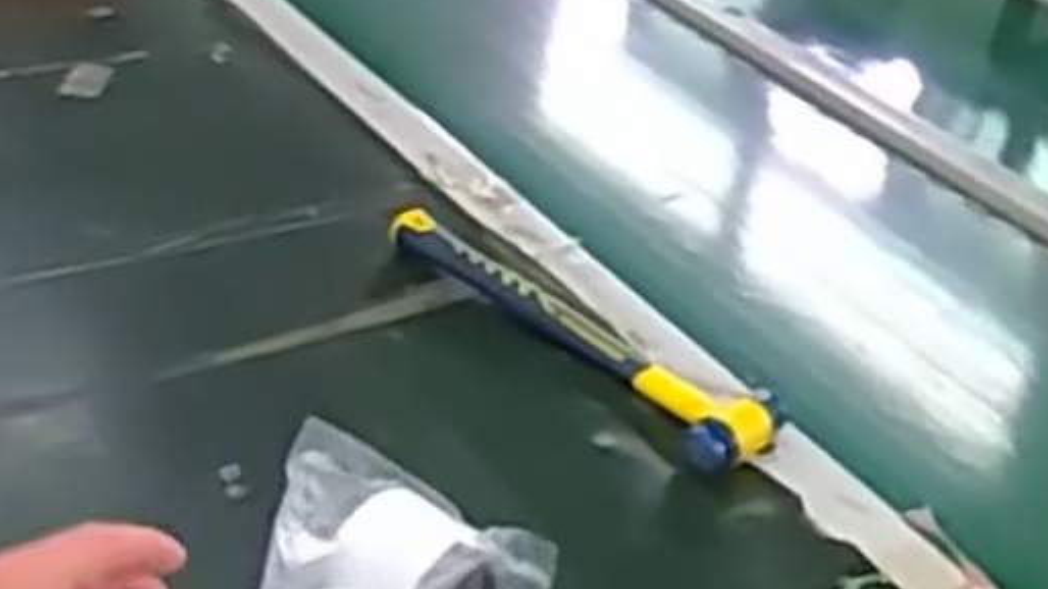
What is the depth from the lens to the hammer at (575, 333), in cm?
79.7
